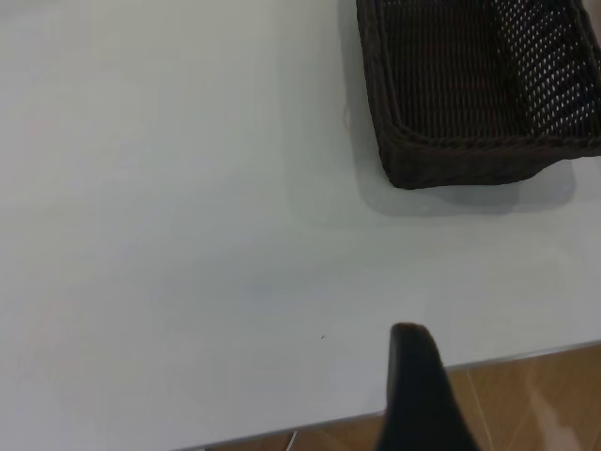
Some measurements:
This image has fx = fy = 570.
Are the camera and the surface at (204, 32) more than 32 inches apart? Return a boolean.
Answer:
False
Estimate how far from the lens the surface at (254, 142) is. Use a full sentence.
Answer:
Seen from the camera, the surface at (254, 142) lies at a depth of 22.3 inches.
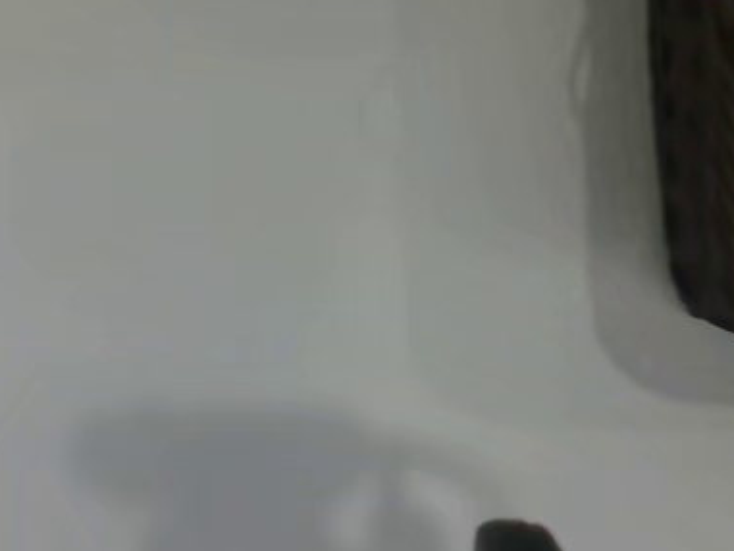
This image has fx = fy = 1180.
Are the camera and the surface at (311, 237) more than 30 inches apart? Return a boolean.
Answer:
False
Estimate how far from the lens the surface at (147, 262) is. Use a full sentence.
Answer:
Seen from the camera, the surface at (147, 262) lies at a depth of 16.7 inches.
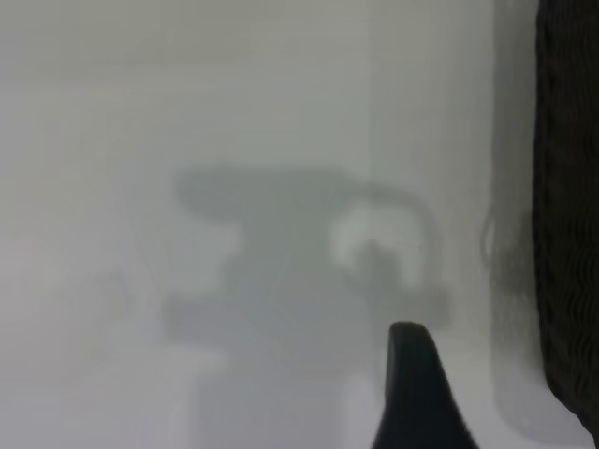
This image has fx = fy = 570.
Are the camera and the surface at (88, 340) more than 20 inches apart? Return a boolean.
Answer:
False
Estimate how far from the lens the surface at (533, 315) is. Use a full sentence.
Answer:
Seen from the camera, the surface at (533, 315) lies at a depth of 13.2 inches.
